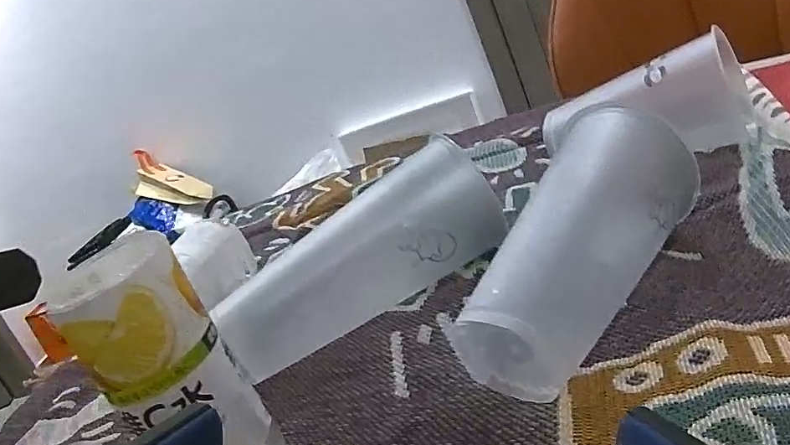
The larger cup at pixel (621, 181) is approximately 6.4 centimetres in width.
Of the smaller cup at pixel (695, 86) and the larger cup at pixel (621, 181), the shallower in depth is the larger cup.
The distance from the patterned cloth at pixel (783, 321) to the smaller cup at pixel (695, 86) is 19.2 centimetres.
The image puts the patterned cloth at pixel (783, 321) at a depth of 24.0 centimetres.
